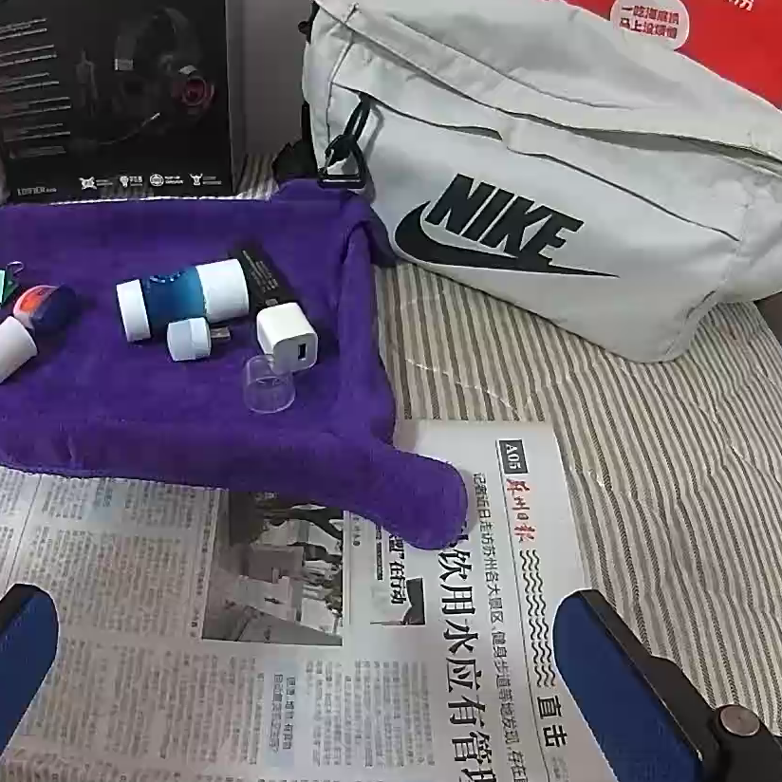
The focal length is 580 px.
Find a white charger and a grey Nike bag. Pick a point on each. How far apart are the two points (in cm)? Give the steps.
White charger: pixel (286, 344), depth ~ 31.0 cm
Grey Nike bag: pixel (561, 177), depth ~ 29.3 cm
Offset in the image plane ~ 18.8 cm
Depth offset = 31.0 - 29.3 = 1.7 cm
Distance = sqrt(offset in the image plane**2 + depth offset**2) = sqrt(18.8**2 + 1.7**2) = 18.9 cm
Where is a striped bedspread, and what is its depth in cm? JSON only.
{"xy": [674, 498], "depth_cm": 28.2}
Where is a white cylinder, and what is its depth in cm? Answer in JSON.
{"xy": [6, 349], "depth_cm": 30.8}
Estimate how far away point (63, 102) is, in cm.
38.6
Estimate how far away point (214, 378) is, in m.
0.32
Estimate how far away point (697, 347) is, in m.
0.36
